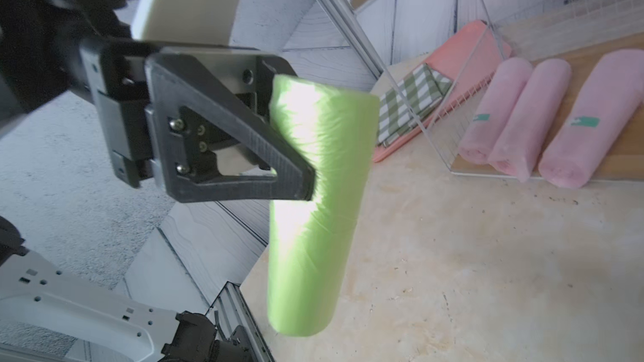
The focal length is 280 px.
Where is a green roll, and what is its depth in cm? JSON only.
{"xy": [324, 117], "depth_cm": 11.4}
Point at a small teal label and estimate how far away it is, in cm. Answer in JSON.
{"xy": [583, 121], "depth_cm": 25.7}
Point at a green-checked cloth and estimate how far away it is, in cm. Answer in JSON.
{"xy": [423, 85], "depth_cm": 56.5}
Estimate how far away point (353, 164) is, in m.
0.127
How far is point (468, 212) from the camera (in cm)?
36.3
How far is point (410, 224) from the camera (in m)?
0.421
